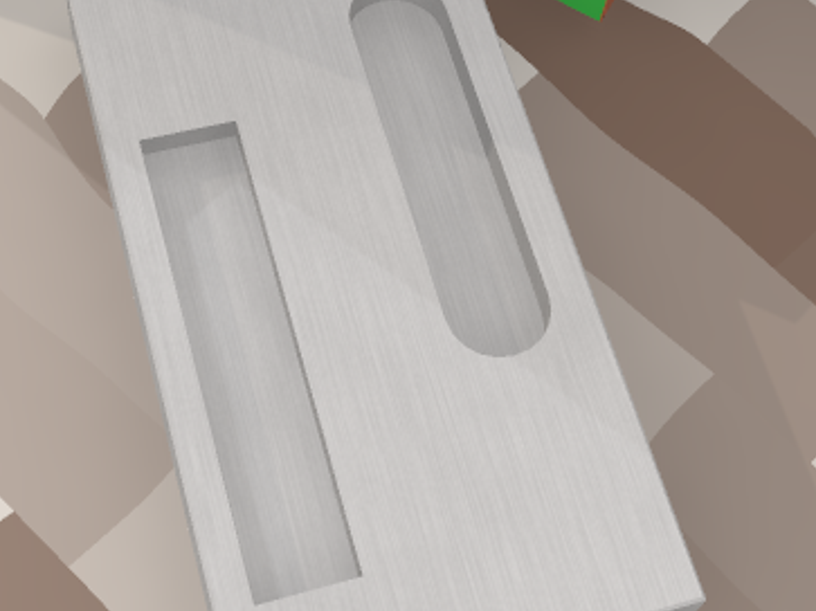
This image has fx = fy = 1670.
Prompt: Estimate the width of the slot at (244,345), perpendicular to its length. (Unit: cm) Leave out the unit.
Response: 1.5

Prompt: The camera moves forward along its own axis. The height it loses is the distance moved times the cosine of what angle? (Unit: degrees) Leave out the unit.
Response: 25

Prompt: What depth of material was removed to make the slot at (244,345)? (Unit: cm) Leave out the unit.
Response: 0.5

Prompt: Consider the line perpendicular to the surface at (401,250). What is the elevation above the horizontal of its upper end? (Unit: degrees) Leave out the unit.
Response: 90

